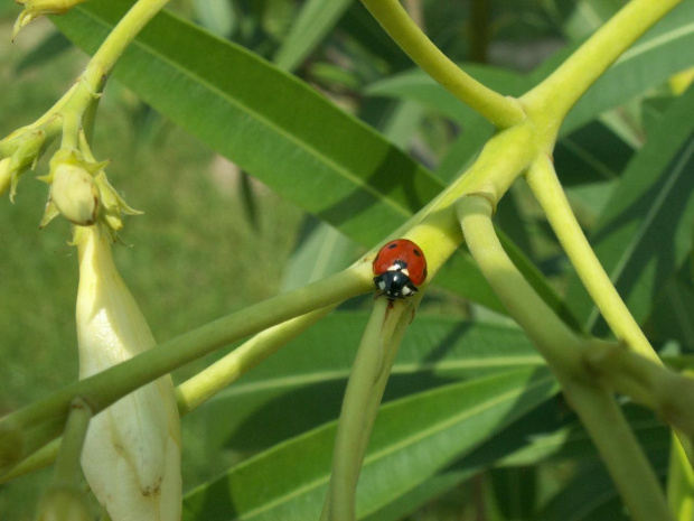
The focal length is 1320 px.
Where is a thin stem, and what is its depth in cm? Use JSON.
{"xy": [584, 257], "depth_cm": 15.4}
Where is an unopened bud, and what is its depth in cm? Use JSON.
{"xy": [74, 191], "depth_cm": 13.6}
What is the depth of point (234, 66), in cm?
20.4
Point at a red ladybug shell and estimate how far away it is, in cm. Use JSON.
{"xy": [402, 259], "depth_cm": 14.8}
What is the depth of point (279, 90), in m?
0.206
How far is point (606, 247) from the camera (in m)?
0.226
